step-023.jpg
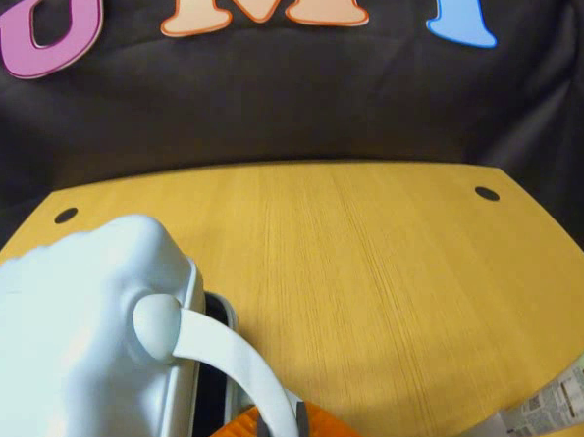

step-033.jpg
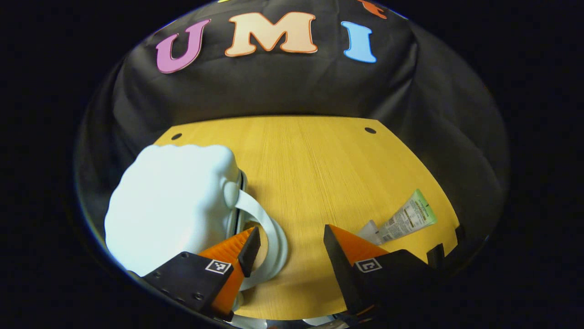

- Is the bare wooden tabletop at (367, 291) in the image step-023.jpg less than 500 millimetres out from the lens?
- yes
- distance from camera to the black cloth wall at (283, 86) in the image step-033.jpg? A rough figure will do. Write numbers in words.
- four hundred ninety-nine millimetres
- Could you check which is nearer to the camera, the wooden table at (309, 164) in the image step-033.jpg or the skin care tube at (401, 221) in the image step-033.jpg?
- the skin care tube
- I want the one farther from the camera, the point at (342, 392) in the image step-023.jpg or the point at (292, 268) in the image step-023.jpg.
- the point at (292, 268) in the image step-023.jpg
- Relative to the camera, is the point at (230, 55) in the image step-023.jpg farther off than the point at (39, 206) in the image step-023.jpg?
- no
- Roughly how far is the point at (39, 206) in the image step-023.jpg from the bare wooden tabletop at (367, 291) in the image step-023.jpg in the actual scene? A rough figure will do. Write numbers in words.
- seven hundred thirty-nine millimetres
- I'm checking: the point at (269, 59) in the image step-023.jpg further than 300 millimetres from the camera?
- yes
